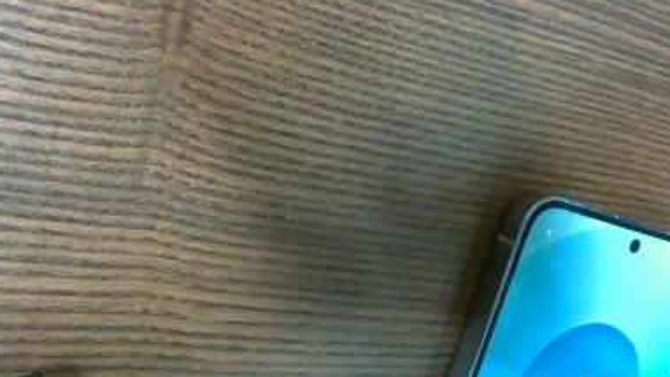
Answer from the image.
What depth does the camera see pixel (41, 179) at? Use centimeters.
9 cm.
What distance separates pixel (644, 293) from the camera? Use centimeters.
14 cm.
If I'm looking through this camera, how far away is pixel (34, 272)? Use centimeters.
9 cm.
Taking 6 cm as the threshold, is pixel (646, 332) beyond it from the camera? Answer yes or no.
Yes.
